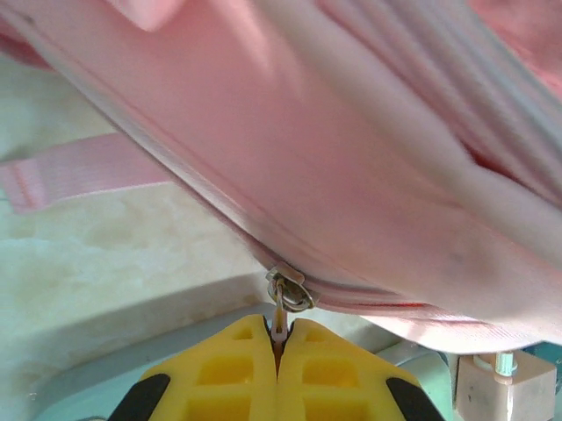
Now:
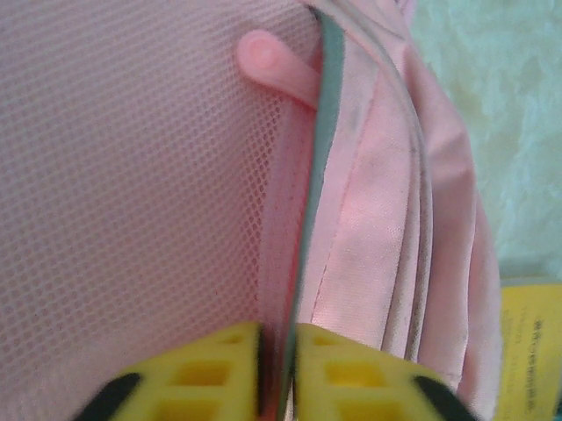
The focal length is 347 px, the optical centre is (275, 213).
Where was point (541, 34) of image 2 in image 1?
out of view
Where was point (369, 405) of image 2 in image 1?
on the gripper
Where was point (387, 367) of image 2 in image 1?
on the gripper
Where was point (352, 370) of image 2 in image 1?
on the gripper
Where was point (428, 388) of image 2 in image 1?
on the gripper
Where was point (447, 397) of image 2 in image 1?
on the gripper
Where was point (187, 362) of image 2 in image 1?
on the gripper
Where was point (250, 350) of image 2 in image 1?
on the gripper
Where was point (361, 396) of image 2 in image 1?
on the gripper
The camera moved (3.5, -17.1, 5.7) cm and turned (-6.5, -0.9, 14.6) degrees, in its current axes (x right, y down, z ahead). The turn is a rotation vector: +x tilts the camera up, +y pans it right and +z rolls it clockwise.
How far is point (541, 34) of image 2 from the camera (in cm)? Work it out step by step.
In image 1: out of view, so can't triangulate
Estimated depth ≈ 27.5 cm
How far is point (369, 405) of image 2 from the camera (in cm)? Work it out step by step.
In image 1: it moves with the camera, so can't triangulate
Estimated depth ≈ 5.9 cm
